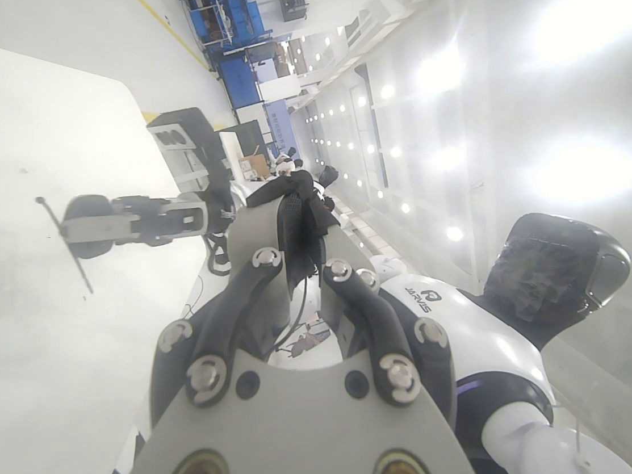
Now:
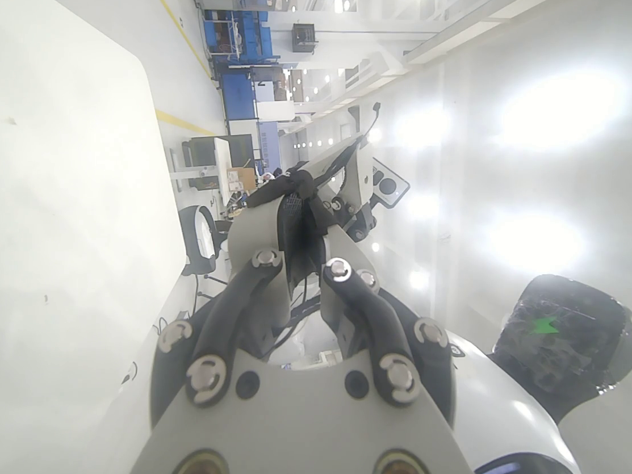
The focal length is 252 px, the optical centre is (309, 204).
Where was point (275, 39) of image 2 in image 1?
[263, 12]
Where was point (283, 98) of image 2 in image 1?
[286, 73]
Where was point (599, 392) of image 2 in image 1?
[580, 316]
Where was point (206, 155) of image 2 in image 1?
[216, 150]
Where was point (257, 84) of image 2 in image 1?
[257, 65]
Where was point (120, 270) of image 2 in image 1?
[143, 268]
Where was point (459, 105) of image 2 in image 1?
[474, 37]
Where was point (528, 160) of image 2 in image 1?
[562, 83]
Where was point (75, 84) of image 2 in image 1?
[68, 125]
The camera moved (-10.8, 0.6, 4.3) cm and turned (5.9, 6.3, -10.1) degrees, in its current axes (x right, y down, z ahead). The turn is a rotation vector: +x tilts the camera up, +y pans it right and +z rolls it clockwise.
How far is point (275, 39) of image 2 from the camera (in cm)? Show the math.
Match in image 1: (263, 12)
Lens distortion: small
With the camera's turn undone = (263, 12) rotated by (-5.9, -6.3, 10.1) degrees = (269, 40)
Disparity in x = 269 - 275 = -6 px, too small to triangulate
Depth by eye ≈ 544.1 cm
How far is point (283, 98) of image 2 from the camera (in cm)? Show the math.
Match in image 1: (286, 73)
Lens distortion: small
With the camera's turn undone = (286, 73) rotated by (-5.9, -6.3, 10.1) degrees = (280, 99)
Disparity in x = 280 - 283 = -3 px, too small to triangulate
Depth by eye ≈ 671.0 cm
